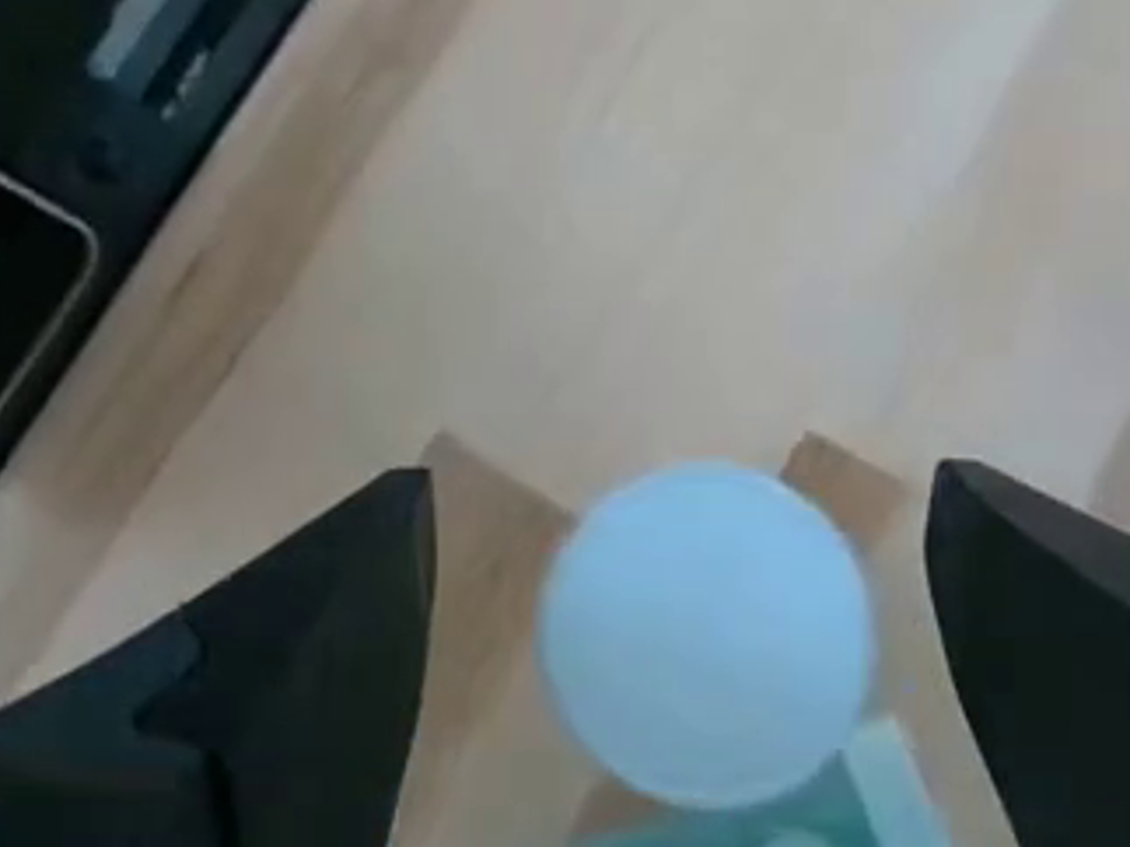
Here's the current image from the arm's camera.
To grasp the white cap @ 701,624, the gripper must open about 2.5 centimeters.
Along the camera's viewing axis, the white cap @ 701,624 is 8.7 centimeters out.
